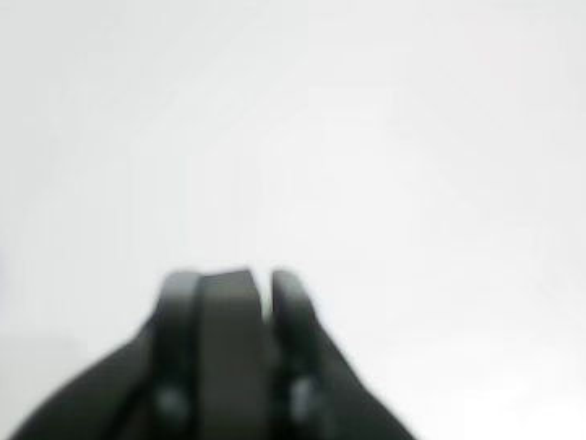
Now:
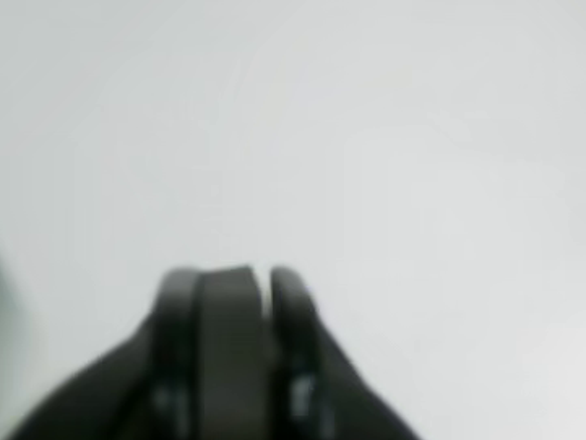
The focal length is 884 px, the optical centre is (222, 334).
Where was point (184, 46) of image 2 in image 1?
[38, 89]
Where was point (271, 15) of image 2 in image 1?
[135, 77]
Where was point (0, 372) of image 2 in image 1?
out of view
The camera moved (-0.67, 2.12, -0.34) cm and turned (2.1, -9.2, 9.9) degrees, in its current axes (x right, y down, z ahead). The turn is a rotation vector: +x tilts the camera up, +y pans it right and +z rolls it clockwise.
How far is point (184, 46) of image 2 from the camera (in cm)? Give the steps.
Match in image 1: (38, 89)
Lens distortion: small
With the camera's turn undone = (38, 89) rotated by (-2.1, 9.2, -9.9) degrees = (148, 151)
Shift in y = 151 - 46 = 105 px
Pixels from centre = 151 - 334 = -183 px
Depth = (focal length * move down - pixels from centre * move ahead) / shift = (884 * 2.12 - (-183) * (-0.34)) / 105 = (1874.08 - 62.22) / 105 = 1811.86 / 105 = 17.3 cm
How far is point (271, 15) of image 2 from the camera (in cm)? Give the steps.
Match in image 1: (135, 77)
Lens distortion: small
With the camera's turn undone = (135, 77) rotated by (-2.1, 9.2, -9.9) degrees = (237, 120)
Shift in y = 120 - 15 = 105 px
Pixels from centre = 120 - 334 = -214 px
Depth = (focal length * move down - pixels from centre * move ahead) / shift = (884 * 2.12 - (-214) * (-0.34)) / 105 = (1874.08 - 72.76) / 105 = 1801.32 / 105 = 17.2 cm
